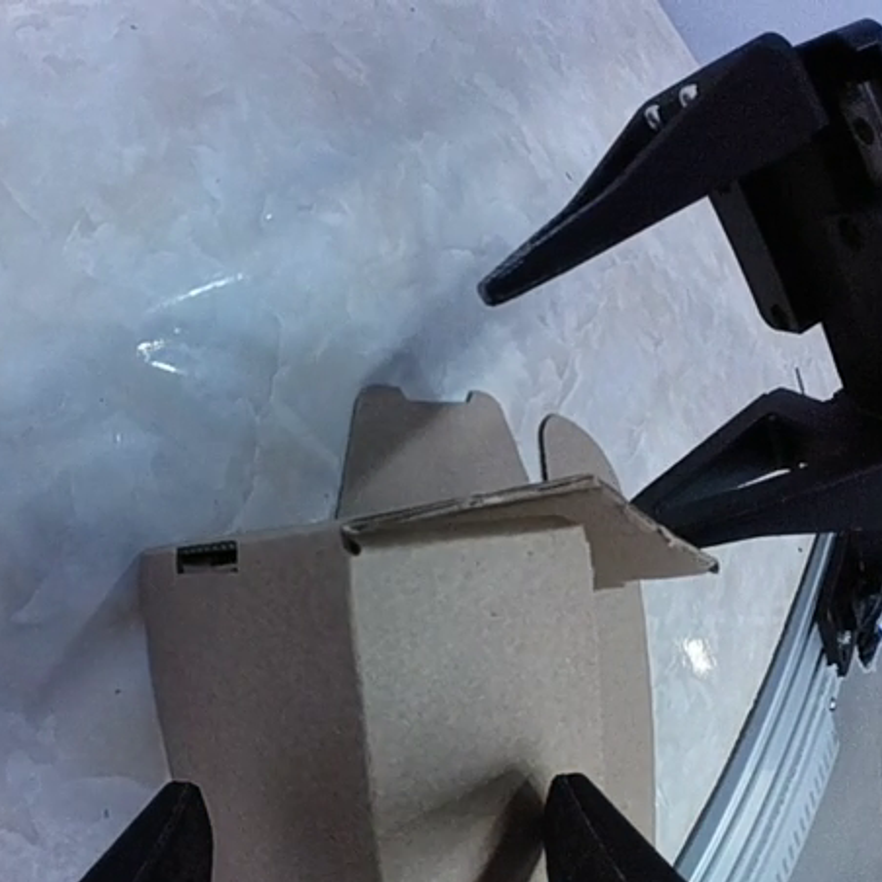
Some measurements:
Question: How far are the gripper fingertips from the box at (383, 678)?
Answer: 1.1in.

